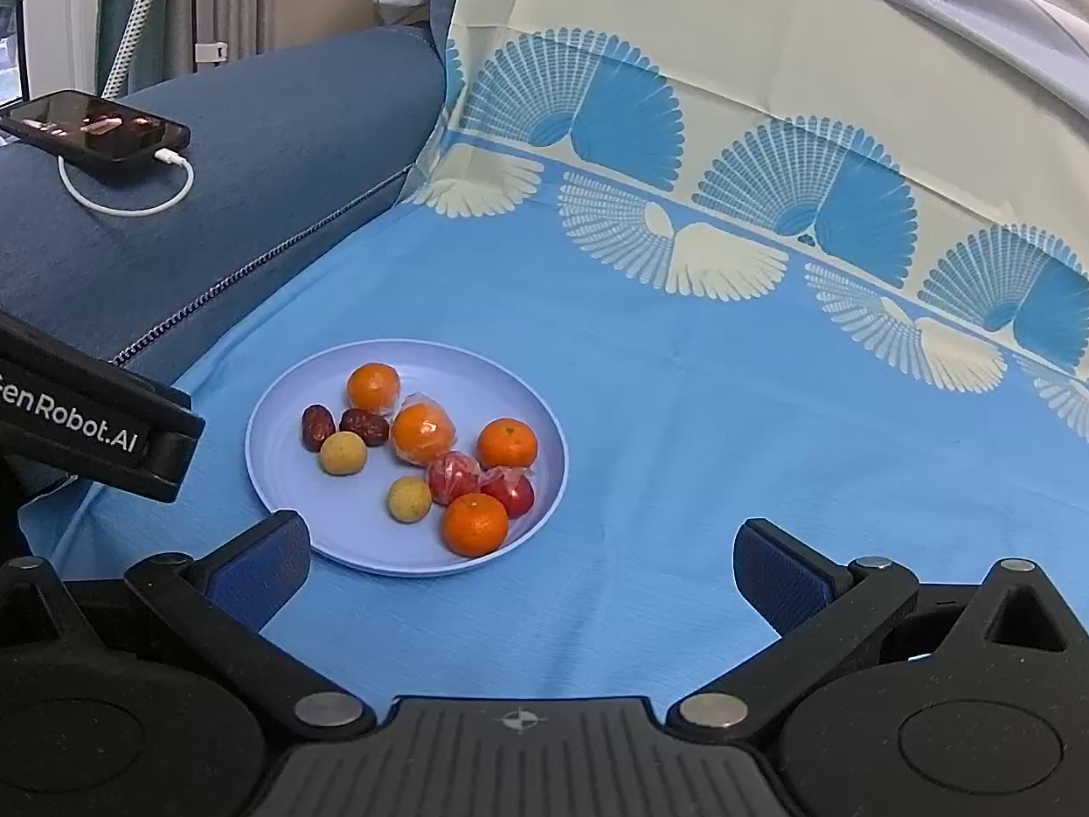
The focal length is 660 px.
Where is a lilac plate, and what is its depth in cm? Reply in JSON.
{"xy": [355, 531], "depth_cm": 36.0}
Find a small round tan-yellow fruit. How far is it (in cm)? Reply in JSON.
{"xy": [345, 453], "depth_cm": 38.3}
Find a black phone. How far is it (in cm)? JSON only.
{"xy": [98, 133], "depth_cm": 35.8}
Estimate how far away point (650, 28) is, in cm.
67.2
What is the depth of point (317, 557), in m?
0.342
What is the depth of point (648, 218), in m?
0.733
